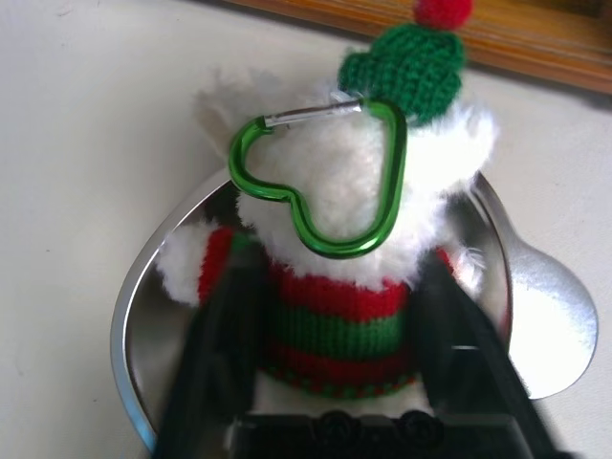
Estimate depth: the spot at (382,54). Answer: 7.8 cm
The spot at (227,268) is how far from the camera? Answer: 8.5 cm
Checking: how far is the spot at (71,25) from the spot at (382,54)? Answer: 23.1 cm
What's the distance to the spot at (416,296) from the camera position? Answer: 8.1 cm
